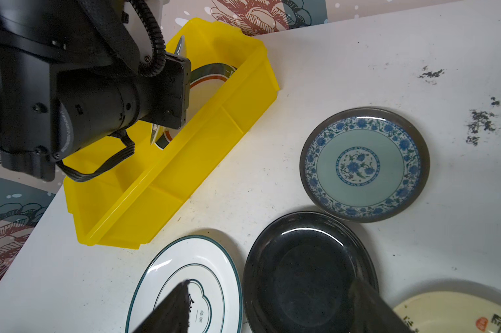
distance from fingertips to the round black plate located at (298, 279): 18.5 centimetres
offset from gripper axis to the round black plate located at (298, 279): right: 3.0 centimetres; down: 14.0 centimetres
